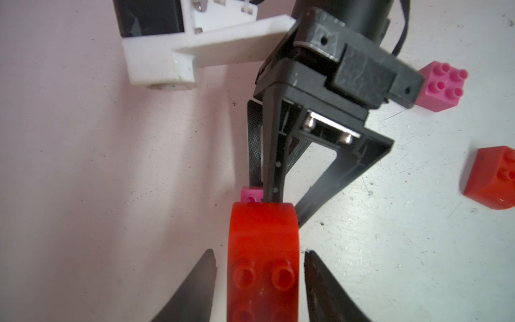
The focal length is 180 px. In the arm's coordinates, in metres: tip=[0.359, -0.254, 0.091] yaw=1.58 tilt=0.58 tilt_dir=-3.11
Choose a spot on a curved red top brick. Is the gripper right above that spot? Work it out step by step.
Curved red top brick: at (263, 251)
Spot straight below the gripper: (257, 260)
Offset right in the picture ≈ 0.003 m
Offset up in the picture ≈ 0.013 m
Picture right, in the arm's axes = (cos(yaw), sin(yaw)) = (cos(1.58), sin(1.58)) = (-0.009, 1.000)
Picture up, in the arm's axes = (-sin(yaw), cos(yaw)) = (-1.000, -0.009)
Move = offset right × picture right + offset up × picture up = 0.003 × (-0.009, 1.000) + 0.013 × (-1.000, -0.009) = (-0.013, 0.003) m
Goal = tip + move = (0.359, -0.254) + (-0.013, 0.003) = (0.346, -0.251) m
Distance to move = √((-0.013)² + 0.003²) = 0.013 m
Lined up (within 0.02 m)? 0.013 < 0.02, so yes
